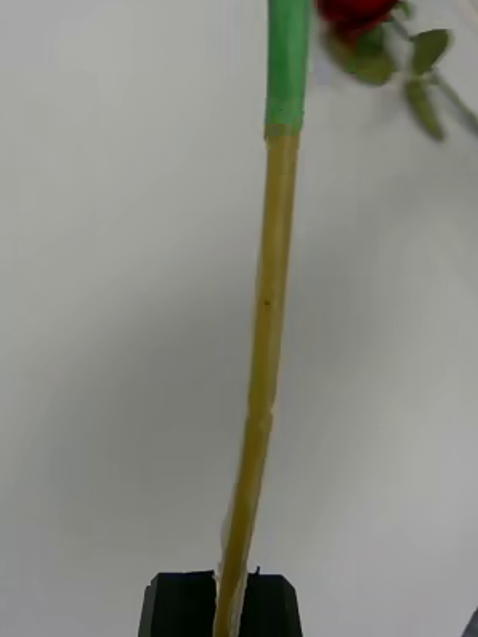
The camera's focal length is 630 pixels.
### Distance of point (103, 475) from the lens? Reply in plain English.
Point (103, 475) appears at a camera distance of 35.4 cm.

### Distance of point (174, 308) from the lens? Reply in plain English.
Point (174, 308) appears at a camera distance of 39.0 cm.

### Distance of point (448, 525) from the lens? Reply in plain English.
Point (448, 525) appears at a camera distance of 46.9 cm.

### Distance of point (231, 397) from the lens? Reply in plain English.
Point (231, 397) appears at a camera distance of 40.0 cm.

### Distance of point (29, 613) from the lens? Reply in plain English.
Point (29, 613) appears at a camera distance of 32.6 cm.

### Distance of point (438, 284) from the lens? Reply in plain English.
Point (438, 284) appears at a camera distance of 50.5 cm.

